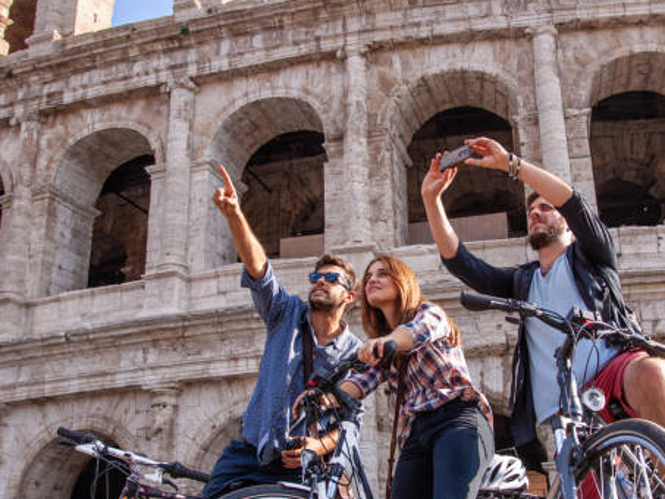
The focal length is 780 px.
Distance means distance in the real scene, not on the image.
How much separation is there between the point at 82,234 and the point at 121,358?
3.17 metres

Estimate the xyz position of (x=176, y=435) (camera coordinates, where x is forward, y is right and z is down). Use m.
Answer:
(11.15, -2.19, 2.62)

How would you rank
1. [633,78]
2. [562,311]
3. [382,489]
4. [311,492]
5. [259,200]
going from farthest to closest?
[259,200], [633,78], [382,489], [562,311], [311,492]

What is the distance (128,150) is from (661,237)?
917cm

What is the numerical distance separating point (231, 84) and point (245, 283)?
9.53 m

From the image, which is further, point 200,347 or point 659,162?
point 659,162

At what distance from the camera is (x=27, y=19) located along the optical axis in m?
19.6

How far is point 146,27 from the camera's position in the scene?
13.6 meters

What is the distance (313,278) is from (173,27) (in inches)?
406

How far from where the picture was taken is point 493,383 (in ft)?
33.6

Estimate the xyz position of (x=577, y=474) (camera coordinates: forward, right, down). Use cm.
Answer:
(276, 88, 81)

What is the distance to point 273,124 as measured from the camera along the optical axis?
13.4 meters

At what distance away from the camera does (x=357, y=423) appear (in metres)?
3.22

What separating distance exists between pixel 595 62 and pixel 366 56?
3.54 metres

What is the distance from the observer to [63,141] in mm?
13754

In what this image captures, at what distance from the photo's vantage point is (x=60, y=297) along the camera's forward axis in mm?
12528

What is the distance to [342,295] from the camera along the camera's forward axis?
4052 mm

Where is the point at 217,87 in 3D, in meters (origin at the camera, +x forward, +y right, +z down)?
(13.05, -1.91, -2.71)

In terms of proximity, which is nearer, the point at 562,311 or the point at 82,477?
the point at 562,311

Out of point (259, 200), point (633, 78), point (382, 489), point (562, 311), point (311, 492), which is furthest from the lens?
point (259, 200)

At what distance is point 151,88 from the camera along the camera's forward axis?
13297 millimetres

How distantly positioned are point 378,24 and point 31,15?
1117cm

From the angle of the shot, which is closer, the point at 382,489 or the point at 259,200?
the point at 382,489
